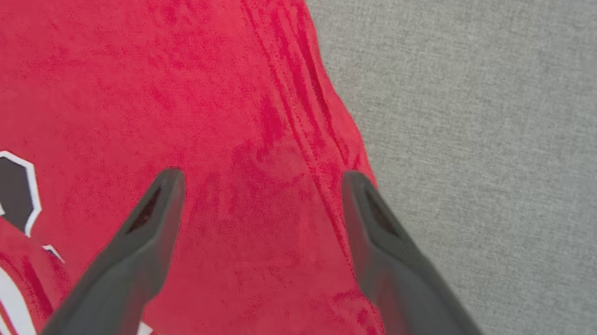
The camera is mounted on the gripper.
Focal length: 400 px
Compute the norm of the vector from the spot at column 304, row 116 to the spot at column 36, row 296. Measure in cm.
My estimate is 16.5 cm.
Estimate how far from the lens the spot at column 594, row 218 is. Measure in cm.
The camera is 20.8 cm from the spot at column 594, row 218.
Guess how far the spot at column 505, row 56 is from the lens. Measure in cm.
The depth is 19.9 cm.
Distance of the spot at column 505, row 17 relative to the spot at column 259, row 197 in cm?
That's roughly 14.7 cm.
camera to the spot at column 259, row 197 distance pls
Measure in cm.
Depth: 19.0 cm.
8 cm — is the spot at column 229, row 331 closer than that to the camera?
no
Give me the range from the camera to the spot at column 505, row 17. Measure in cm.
It's about 19.9 cm away.
